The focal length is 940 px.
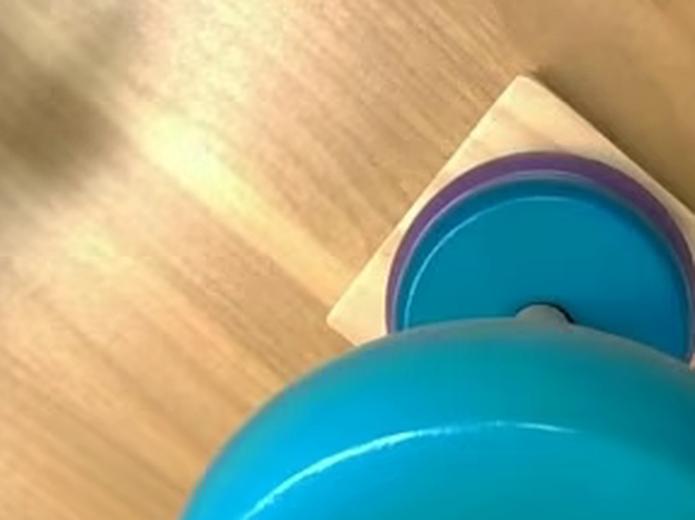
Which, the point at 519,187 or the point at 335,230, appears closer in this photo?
the point at 519,187

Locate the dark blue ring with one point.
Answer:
(541, 260)

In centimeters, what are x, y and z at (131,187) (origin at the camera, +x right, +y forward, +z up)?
(-5.9, 28.1, 1.9)

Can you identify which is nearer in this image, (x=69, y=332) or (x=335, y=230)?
(x=335, y=230)

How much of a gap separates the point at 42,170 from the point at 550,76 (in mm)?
144

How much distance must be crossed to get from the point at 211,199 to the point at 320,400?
7.98 inches

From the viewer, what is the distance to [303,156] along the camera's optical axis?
0.269 m

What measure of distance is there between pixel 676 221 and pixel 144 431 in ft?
0.552

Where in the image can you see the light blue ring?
(495, 494)

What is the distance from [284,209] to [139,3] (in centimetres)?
6.5

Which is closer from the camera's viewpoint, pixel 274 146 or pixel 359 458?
pixel 359 458

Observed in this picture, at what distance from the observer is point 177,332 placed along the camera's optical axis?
28.5cm

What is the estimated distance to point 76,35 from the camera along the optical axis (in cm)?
27.6

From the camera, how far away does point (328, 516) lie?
0.073 metres

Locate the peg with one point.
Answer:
(546, 313)

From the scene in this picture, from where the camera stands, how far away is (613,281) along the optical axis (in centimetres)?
19.7

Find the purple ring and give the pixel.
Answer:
[565, 165]

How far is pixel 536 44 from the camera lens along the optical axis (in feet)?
0.824

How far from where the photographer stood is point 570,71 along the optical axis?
0.250m

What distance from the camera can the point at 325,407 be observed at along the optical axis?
0.254ft

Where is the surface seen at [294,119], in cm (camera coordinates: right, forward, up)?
(-1.3, 26.8, 3.7)
